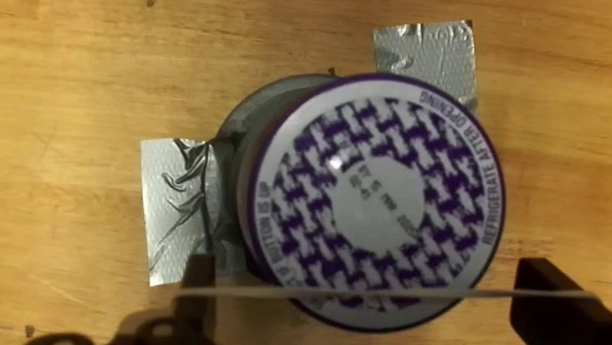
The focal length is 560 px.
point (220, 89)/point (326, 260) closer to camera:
point (326, 260)
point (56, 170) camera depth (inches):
11
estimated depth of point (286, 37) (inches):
11
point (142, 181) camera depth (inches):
11
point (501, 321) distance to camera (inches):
11
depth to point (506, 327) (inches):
11
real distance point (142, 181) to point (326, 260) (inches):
6
